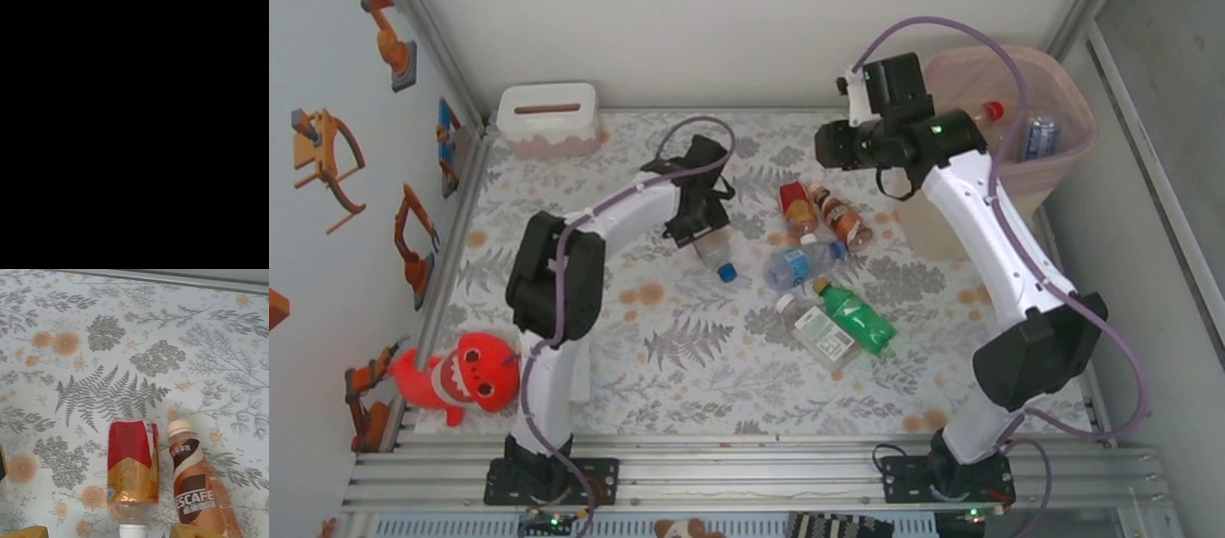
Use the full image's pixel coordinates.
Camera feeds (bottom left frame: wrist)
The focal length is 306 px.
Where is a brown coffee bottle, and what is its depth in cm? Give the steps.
Location: (195, 485)
Opposite edges: (174, 491), (216, 476)
Apparent size = sqrt((216 - 174)^2 + (491 - 476)^2) = 45 px
Physical size: about 4.7 cm
Depth = focal length * physical size / apparent size = 306 * 4.7 / 45 = 32.0 cm
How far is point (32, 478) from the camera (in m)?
0.40
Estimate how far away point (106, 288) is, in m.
0.47
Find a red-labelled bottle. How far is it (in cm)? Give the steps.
Location: (131, 465)
Opposite edges: (107, 480), (158, 480)
Apparent size = 158 - 107 = 51 px
Physical size: about 5.6 cm
Depth = focal length * physical size / apparent size = 306 * 5.6 / 51 = 33.6 cm
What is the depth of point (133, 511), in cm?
32.3
